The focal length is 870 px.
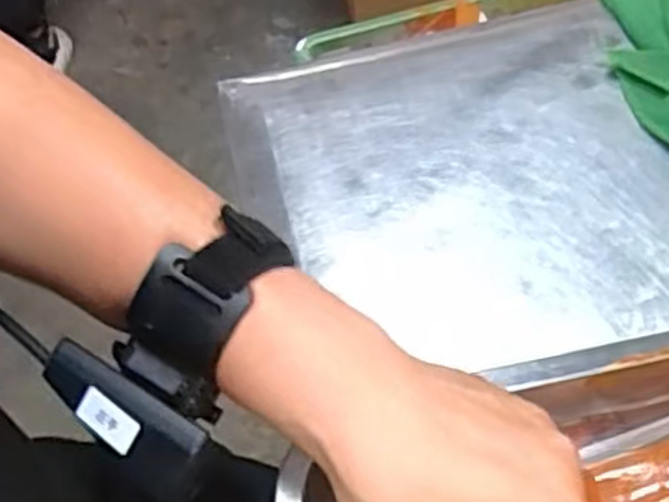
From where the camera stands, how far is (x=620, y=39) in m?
0.50

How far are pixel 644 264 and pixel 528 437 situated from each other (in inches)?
6.40

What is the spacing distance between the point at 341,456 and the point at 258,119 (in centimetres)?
25.6

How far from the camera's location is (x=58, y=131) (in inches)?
12.01

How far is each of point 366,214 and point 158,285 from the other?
0.18 meters

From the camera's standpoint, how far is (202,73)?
1.51 m

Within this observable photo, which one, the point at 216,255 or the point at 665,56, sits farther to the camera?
the point at 665,56

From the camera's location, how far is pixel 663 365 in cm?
35.8

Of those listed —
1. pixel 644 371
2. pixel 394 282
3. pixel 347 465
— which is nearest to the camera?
pixel 347 465

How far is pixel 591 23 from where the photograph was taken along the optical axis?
0.52 m

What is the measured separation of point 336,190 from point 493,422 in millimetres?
193

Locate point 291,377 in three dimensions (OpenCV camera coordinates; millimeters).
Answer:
(-14, 42, 293)

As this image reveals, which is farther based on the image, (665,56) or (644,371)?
(665,56)

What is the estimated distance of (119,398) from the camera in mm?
313

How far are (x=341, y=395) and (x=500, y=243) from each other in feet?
0.58

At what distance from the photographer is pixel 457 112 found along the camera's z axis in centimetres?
48.2

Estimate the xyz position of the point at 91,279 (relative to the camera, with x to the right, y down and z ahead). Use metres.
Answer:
(-0.084, 0.009, 0.303)

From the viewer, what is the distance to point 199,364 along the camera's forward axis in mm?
303

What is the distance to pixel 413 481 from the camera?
29.1 cm

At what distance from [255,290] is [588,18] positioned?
0.33 m

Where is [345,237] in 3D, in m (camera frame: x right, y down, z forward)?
(0.006, -0.008, 0.450)

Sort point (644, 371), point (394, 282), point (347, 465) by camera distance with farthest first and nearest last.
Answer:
point (394, 282), point (644, 371), point (347, 465)
